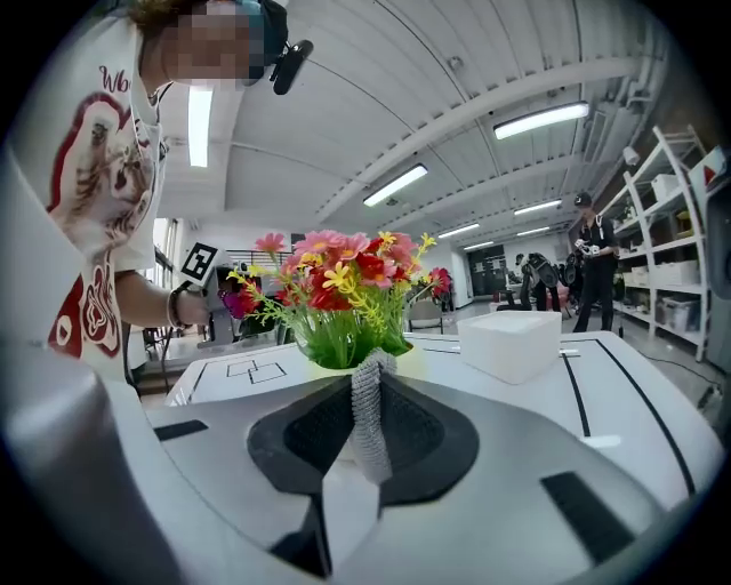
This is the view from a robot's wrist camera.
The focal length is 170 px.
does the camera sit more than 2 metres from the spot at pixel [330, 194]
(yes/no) Yes
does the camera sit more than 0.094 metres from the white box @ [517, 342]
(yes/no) Yes
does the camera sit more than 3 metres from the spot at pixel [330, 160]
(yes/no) No
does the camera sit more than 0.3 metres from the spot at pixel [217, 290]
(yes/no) No
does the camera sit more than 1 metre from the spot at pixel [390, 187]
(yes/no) Yes
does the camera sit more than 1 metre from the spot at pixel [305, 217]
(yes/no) Yes
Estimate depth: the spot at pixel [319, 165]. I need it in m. 2.20
